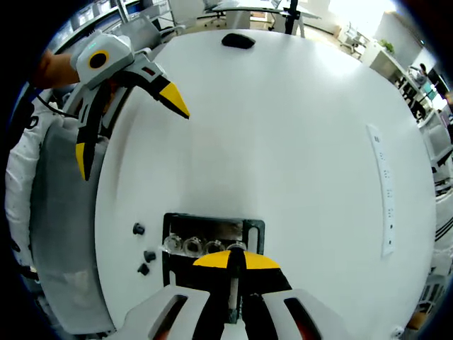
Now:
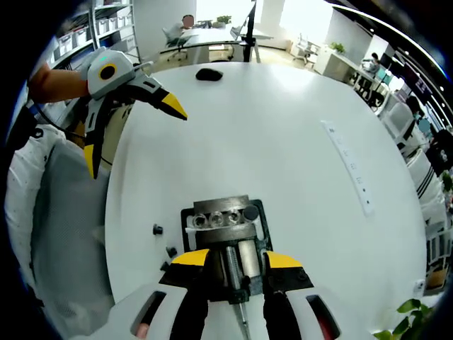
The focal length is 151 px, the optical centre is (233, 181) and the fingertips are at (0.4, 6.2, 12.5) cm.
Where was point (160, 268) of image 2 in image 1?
[138, 270]
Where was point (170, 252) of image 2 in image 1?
[147, 256]
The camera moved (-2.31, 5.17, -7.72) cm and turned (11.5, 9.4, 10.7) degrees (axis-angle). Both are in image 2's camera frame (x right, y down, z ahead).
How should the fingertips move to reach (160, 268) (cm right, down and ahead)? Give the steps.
Same point in image 1: (138, 270)
Lens distortion: too large to triangulate
Estimated depth ≈ 18.8 cm
Right of the camera ≈ -11.4 cm
Down from the camera ≈ 13.7 cm
From the fingertips = (right, down, depth) - fingertips = (-11.4, 13.7, 18.8) - (0.4, 6.2, 12.5) = (-11.8, 7.5, 6.3) cm
Would closing now pinch that exact spot? no
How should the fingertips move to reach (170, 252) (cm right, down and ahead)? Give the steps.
Same point in image 1: (147, 256)
Lens distortion: too large to triangulate
Estimated depth ≈ 20.0 cm
Right of the camera ≈ -9.8 cm
Down from the camera ≈ 11.0 cm
From the fingertips = (right, down, depth) - fingertips = (-9.8, 11.0, 20.0) - (0.4, 6.2, 12.5) = (-10.2, 4.8, 7.5) cm
Would closing now pinch that exact spot? no
